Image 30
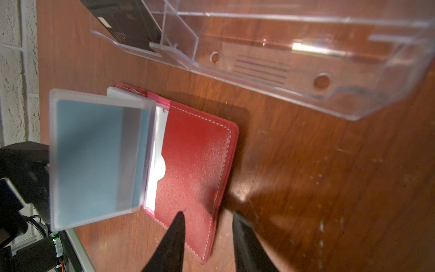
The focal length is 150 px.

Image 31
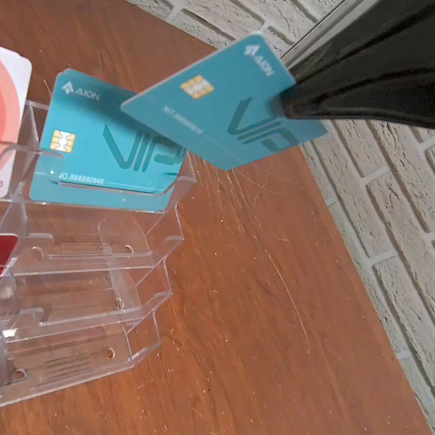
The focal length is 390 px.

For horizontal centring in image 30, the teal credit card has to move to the right.
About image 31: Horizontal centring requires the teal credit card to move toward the right.
